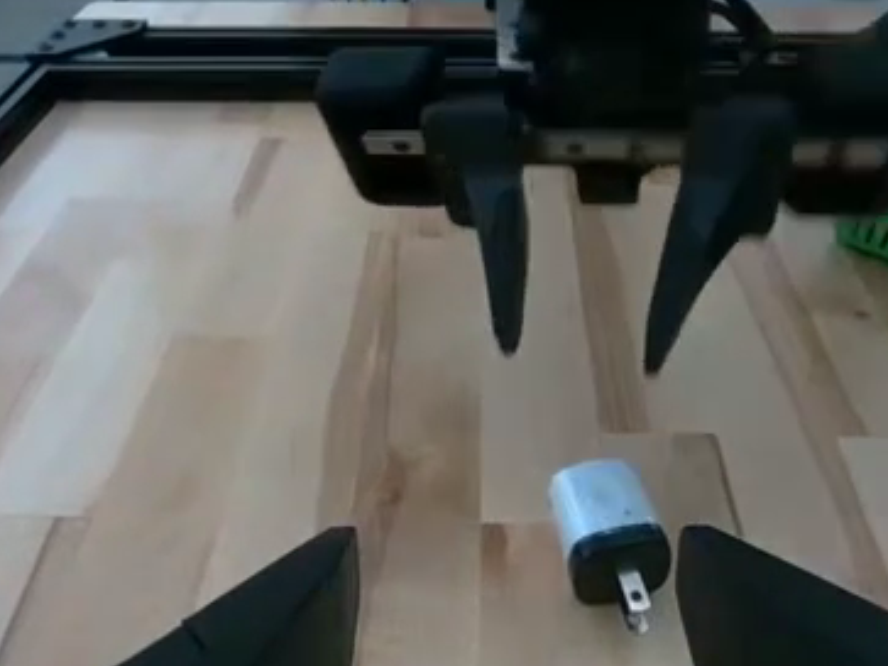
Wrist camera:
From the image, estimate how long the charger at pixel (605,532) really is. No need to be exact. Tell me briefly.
The longest visible dimension of the charger at pixel (605,532) is 5 cm.
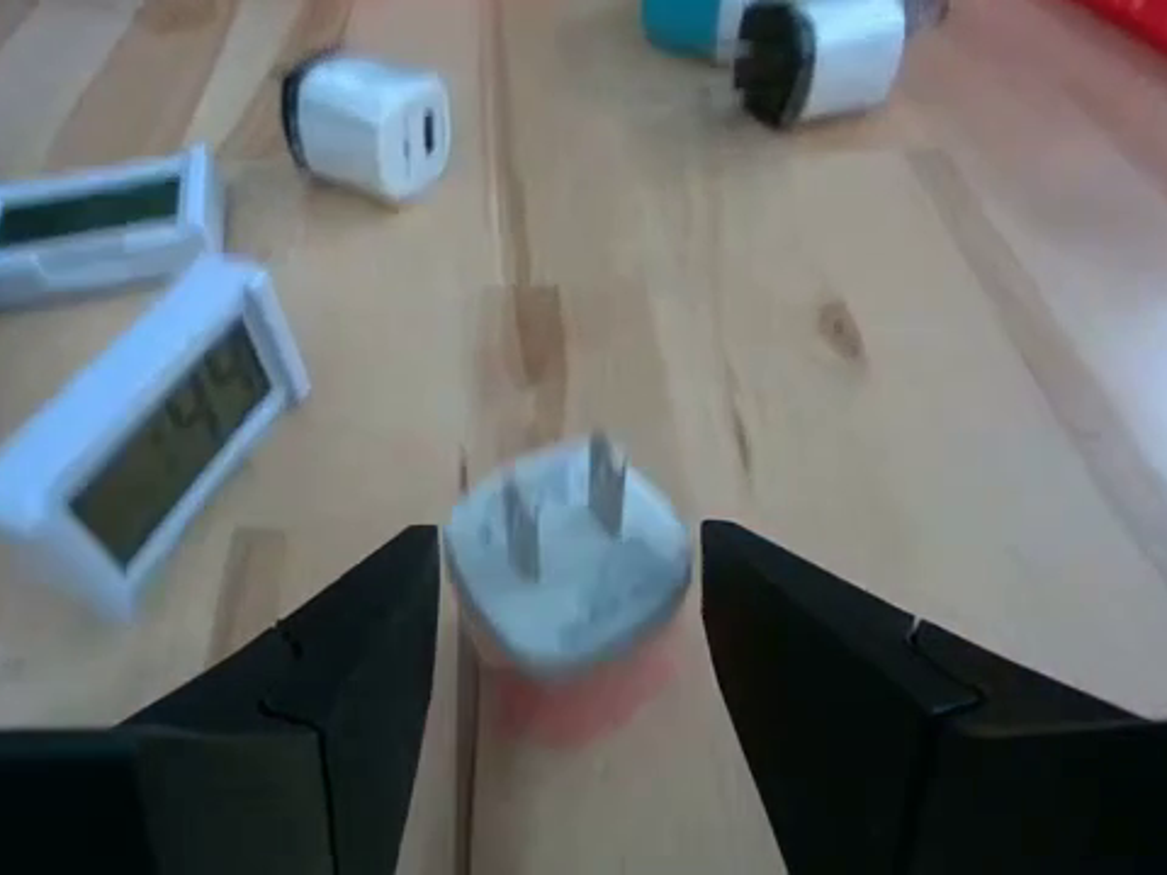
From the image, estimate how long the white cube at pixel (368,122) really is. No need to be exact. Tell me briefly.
The longest visible dimension of the white cube at pixel (368,122) is 4 cm.
